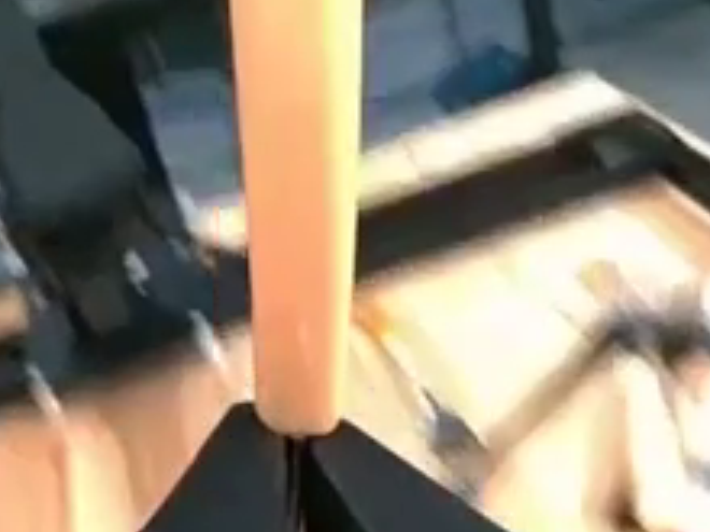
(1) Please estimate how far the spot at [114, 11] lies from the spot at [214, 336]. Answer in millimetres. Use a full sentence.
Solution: From the spot at [114, 11] to the spot at [214, 336] it is 465 mm.
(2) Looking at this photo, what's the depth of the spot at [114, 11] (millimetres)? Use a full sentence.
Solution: In camera coordinates, the spot at [114, 11] has a depth of 985 mm.
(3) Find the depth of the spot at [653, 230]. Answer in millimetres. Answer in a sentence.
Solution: The distance from the camera to the spot at [653, 230] comes out to 654 mm.
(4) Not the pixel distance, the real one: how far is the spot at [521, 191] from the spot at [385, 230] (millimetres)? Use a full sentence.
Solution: The spot at [521, 191] and the spot at [385, 230] are 92 mm apart.
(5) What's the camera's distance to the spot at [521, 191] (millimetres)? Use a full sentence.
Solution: The spot at [521, 191] appears at a camera distance of 708 mm.
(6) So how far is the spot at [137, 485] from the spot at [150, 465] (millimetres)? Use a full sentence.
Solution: The distance separating the spot at [137, 485] and the spot at [150, 465] is roughly 15 mm.
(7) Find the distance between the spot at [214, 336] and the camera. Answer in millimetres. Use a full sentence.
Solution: Along the camera's viewing axis, the spot at [214, 336] is 651 mm out.
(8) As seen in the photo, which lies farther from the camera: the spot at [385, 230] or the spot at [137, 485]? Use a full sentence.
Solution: Of the spot at [385, 230] and the spot at [137, 485], the more remote from the camera is the spot at [385, 230].
